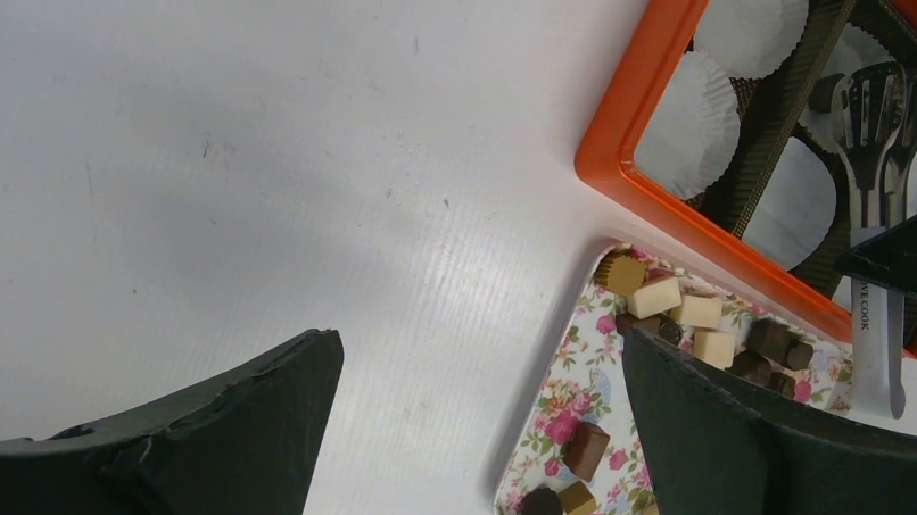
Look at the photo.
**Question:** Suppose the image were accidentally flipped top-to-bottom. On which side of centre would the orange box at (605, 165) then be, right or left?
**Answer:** Right

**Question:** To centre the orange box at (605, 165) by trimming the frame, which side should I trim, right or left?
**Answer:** Left

